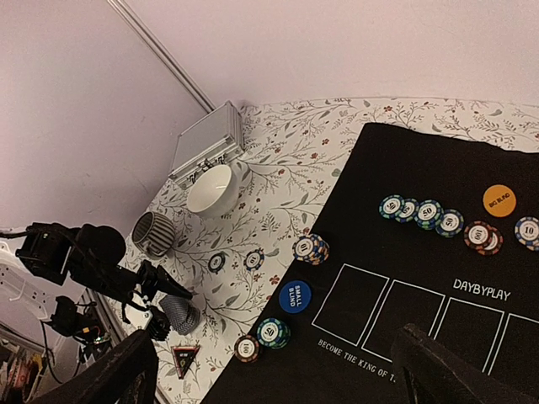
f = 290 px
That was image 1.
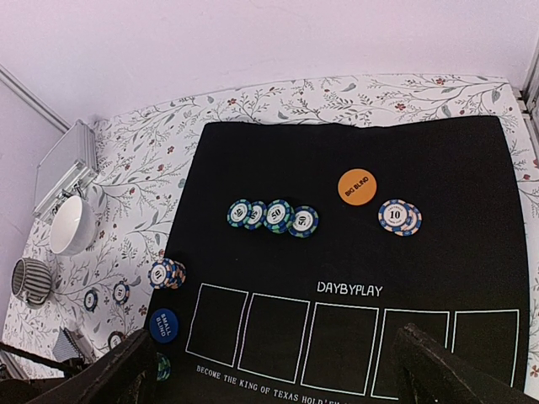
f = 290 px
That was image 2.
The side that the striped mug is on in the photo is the left.
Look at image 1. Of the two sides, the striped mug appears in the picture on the left.
